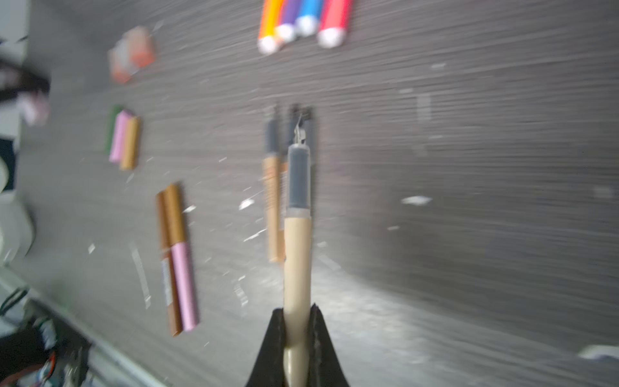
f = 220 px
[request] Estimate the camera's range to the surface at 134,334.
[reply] The camera is 26.2cm from the surface at 134,334.
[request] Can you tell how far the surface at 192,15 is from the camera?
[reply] The camera is 23.6cm from the surface at 192,15.
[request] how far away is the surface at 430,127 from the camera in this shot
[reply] Approximately 13.9cm.
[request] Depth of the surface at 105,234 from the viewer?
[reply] The surface at 105,234 sits about 29.6cm away.
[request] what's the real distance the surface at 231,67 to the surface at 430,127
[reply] roughly 18.2cm
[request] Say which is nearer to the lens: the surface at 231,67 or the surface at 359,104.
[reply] The surface at 359,104.
